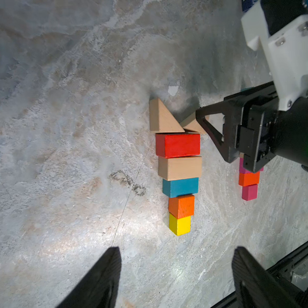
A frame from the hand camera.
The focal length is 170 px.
<question>How far off is the pink cube at (x=249, y=191) from the hand's fingertips?</question>
<answer>Approx. 29.8 centimeters.</answer>
<question>Given the gripper's current pointing direction, how far ahead of the fingertips is the tan bar at (x=180, y=169)?</question>
<answer>Approx. 14.8 centimeters.</answer>
<question>Could you work out how far sideways the hand has to go to line up with the red bar at (x=177, y=145)?</question>
<answer>Right by 0.3 centimeters.</answer>
<question>Check whether the end effector's approach axis comes within 1.7 centimeters of the tan bar at (x=180, y=169).</question>
<answer>No.</answer>
<question>Is the orange cube at (x=181, y=205) within a radius of 40 centimeters around the gripper fingertips?</question>
<answer>Yes.</answer>
<question>How far ahead of your fingertips is the red bar at (x=177, y=145), counting only the way the gripper faces?</question>
<answer>Approx. 15.6 centimeters.</answer>
